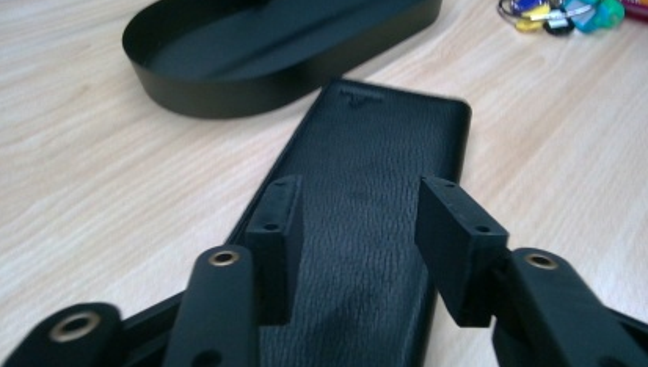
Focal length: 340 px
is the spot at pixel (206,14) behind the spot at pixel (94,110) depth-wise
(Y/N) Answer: Y
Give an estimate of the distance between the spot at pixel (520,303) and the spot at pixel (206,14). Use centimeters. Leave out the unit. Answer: 33.7
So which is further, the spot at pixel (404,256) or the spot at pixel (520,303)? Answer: spot at pixel (404,256)
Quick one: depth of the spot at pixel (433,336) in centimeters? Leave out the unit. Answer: 13.9
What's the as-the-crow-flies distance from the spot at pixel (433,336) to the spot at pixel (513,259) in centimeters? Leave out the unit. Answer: 8.6
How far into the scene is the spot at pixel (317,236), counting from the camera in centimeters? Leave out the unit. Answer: 15.4
